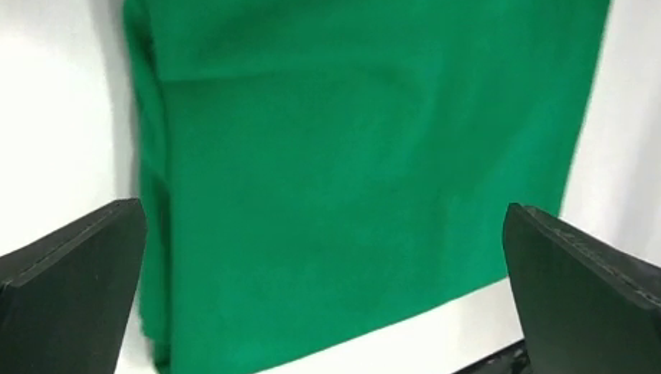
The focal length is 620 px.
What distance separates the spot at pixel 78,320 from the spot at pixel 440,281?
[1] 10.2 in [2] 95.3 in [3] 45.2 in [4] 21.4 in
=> 1
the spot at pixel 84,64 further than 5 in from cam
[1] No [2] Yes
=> 2
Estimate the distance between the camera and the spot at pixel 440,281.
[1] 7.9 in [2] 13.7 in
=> 2
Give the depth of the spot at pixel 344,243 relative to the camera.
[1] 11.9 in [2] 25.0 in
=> 1
